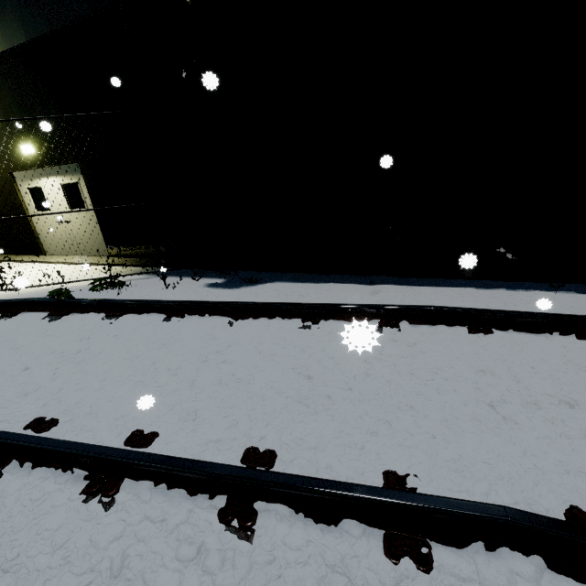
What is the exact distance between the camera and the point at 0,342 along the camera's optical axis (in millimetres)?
3451

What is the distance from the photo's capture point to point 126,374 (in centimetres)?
269

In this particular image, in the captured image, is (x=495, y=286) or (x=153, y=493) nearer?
(x=153, y=493)

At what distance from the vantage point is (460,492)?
151 cm

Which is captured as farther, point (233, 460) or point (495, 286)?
point (495, 286)

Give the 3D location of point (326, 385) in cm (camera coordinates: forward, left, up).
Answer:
(238, -27, -75)

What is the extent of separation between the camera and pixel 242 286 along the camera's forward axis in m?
4.80

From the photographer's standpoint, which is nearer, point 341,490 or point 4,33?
point 341,490

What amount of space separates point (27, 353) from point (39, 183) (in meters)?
7.69

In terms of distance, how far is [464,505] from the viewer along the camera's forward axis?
1.30 meters

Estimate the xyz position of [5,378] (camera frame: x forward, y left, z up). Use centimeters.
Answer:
(274, 269, -80)

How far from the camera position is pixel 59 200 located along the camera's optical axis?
8281 mm

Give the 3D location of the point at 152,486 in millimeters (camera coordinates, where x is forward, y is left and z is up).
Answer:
(1643, 788, -1086)

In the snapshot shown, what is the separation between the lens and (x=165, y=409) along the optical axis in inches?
87.2

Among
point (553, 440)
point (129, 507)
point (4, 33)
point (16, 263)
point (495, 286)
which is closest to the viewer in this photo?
point (129, 507)

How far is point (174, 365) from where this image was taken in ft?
9.01

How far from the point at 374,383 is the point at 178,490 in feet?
5.00

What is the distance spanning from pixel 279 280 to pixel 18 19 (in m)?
8.22

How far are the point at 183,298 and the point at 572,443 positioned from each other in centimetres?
423

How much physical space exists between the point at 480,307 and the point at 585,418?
161 centimetres

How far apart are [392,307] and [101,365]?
119 inches

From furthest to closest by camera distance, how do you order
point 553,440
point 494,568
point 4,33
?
point 4,33, point 553,440, point 494,568

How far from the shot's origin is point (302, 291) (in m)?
4.27
